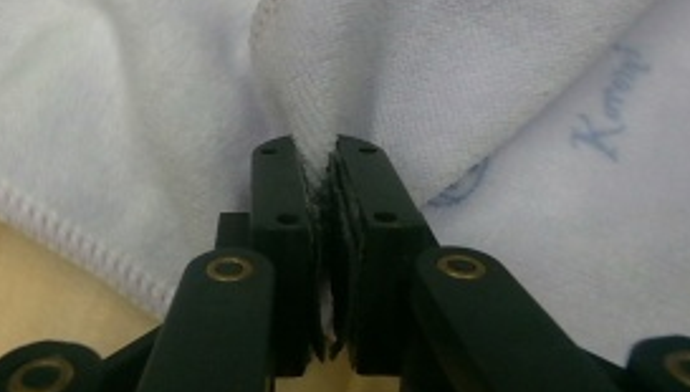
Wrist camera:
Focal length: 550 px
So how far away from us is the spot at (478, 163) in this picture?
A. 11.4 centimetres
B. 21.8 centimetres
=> A
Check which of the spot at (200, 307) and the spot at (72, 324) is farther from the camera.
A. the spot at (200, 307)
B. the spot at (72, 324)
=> B
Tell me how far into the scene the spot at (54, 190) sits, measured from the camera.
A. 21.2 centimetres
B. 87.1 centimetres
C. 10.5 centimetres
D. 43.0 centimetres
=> C
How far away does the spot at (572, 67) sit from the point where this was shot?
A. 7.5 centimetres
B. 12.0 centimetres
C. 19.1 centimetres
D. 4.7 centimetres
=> B
